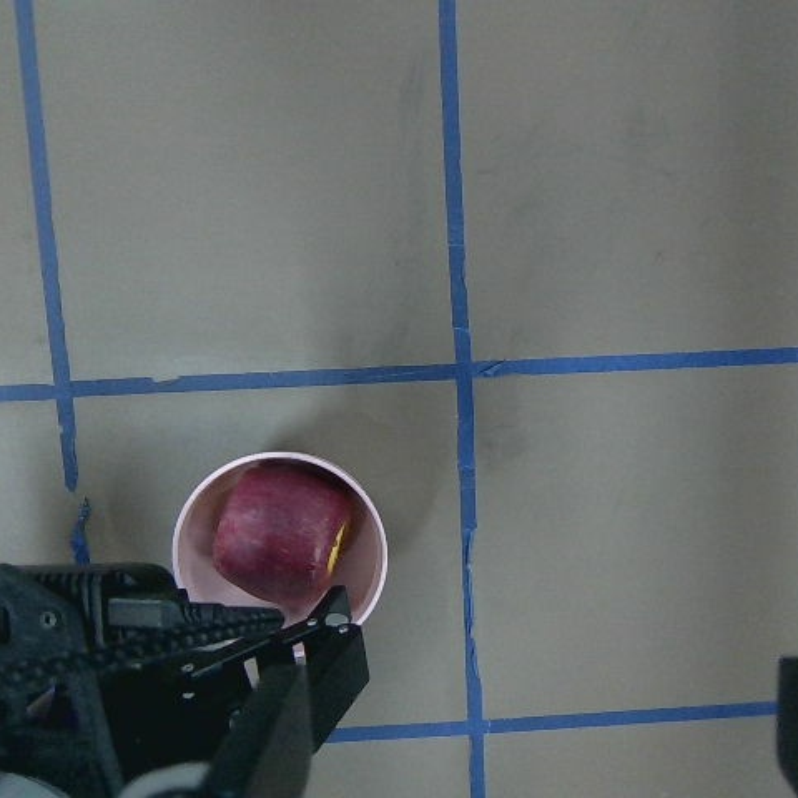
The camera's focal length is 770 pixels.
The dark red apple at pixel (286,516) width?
6 centimeters.
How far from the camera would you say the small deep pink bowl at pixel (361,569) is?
44 centimeters.
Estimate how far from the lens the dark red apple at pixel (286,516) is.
42 centimeters.
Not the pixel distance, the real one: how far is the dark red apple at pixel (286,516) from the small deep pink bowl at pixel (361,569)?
6 centimeters.
